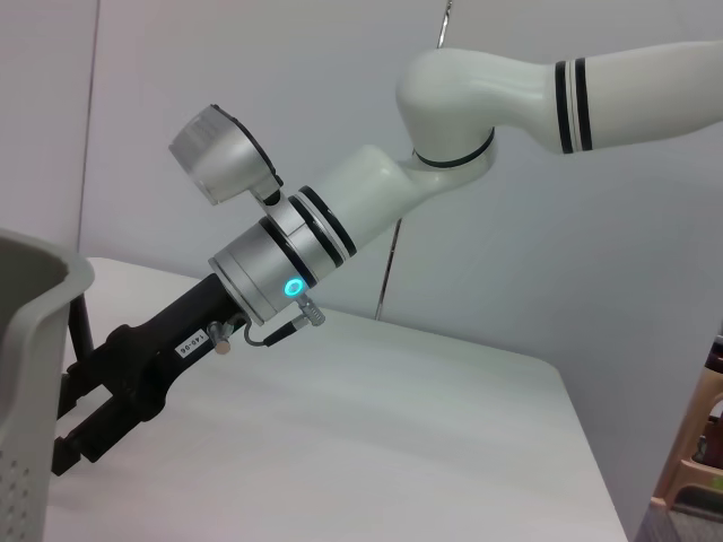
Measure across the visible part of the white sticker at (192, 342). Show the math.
Actual size ~ 2.0 cm
Opposite edges: (179, 353), (205, 333)
Size in the image = sqrt((205 - 179)**2 + (353 - 333)**2) = 33 px
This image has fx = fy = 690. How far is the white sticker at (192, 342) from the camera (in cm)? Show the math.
Distance = focal length * actual size / size in the image = 690 * 2.0 / 33 = 41.8 cm
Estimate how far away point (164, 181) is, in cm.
81.5
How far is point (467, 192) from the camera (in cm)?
78.5
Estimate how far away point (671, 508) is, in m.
1.911
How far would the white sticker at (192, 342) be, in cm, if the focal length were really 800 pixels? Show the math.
Distance = focal length * actual size / size in the image = 800 * 2.0 / 33 = 48.5 cm
